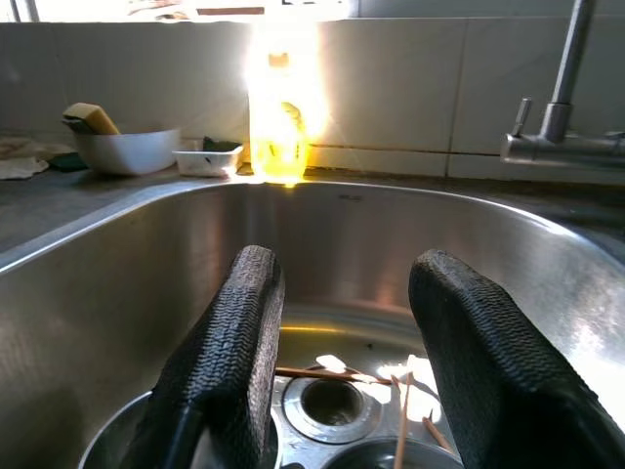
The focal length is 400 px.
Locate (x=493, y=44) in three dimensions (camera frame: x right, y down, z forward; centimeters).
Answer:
(21.0, -21.7, 46.5)

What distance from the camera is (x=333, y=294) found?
55.0 centimetres

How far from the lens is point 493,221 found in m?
0.438

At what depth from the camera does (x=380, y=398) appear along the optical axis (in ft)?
1.479

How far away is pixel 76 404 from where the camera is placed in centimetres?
33.8

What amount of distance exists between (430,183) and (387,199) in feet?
0.212

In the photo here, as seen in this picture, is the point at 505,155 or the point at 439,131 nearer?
the point at 505,155

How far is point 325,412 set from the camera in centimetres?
43.8

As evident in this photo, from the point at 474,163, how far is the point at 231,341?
20.37 inches

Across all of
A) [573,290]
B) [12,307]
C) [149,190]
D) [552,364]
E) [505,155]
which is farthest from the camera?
[149,190]

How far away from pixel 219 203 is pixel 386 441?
1.054 ft

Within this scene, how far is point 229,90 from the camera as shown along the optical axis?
56.0cm

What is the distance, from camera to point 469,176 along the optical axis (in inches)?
20.73

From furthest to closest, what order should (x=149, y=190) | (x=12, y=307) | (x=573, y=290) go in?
(x=149, y=190) → (x=573, y=290) → (x=12, y=307)

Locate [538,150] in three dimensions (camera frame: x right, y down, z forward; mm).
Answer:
(221, -77, 392)

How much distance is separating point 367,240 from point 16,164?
1.659ft

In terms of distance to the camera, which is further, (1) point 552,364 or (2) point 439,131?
(2) point 439,131

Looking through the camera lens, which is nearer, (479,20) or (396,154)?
(479,20)

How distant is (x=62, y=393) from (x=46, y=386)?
0.020 m

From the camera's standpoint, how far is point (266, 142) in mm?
503

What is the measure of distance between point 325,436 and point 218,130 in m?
0.428

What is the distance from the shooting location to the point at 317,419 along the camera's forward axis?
0.427 metres

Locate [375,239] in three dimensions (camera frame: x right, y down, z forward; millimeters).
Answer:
(78, 14, 512)
